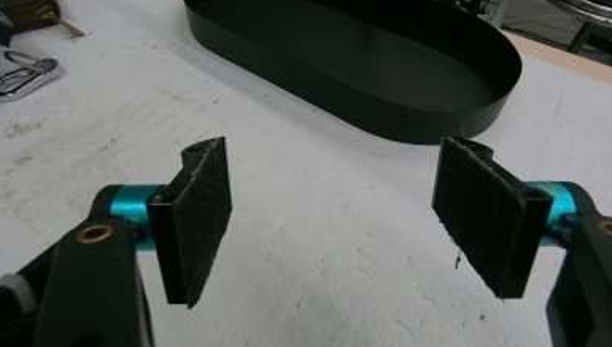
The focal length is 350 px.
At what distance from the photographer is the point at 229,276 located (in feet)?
0.555

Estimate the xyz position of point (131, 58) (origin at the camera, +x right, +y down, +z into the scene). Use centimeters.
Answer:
(-14.4, -9.5, 28.5)

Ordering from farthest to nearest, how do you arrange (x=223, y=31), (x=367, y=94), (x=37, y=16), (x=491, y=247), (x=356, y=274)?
(x=37, y=16) > (x=223, y=31) > (x=367, y=94) > (x=356, y=274) > (x=491, y=247)

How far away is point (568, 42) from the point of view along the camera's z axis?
161.1 centimetres

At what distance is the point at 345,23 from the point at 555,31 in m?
1.854

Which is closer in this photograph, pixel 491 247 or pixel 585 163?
pixel 491 247

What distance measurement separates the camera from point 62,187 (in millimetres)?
199

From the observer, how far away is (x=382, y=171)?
0.217m

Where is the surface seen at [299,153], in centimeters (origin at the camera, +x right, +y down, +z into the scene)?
(-0.4, -1.3, 22.4)

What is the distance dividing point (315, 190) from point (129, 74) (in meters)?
0.181

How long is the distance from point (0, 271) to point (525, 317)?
0.253 metres

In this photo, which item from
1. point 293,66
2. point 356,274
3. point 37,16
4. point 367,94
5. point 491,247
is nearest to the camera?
point 491,247

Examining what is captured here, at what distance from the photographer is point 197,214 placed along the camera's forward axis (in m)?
0.087

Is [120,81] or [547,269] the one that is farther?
[120,81]

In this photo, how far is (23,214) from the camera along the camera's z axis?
0.186 metres

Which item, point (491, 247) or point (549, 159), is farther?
point (549, 159)

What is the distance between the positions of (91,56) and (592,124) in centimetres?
39.6

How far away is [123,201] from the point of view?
0.083 metres

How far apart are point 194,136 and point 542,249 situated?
8.56 inches

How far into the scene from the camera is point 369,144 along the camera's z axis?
233 millimetres

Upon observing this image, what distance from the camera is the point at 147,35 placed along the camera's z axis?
0.309 m

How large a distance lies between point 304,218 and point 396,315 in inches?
2.67

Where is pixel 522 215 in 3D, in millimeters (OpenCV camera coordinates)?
(47, 9, 74)
